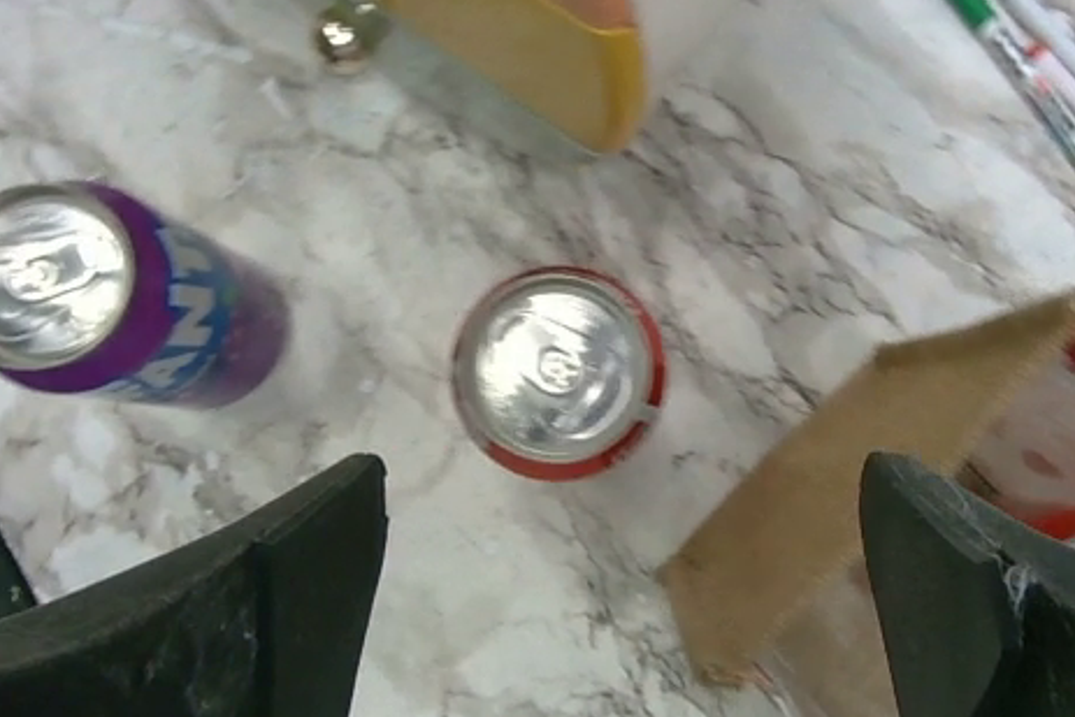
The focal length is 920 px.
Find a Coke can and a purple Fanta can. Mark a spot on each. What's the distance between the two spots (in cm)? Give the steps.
Coke can: pixel (560, 363), depth: about 26.1 cm
Purple Fanta can: pixel (82, 293), depth: about 25.7 cm
Difference across the image: about 13.7 cm
Depth difference = 26.1 - 25.7 = 0.4 cm
Straight-line distance = sqrt(difference across the image^2 + depth difference^2) = sqrt(13.7^2 + 0.4^2) = 13.7 cm
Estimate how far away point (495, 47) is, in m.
0.261
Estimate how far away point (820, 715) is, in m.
0.363
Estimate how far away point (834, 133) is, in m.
0.392
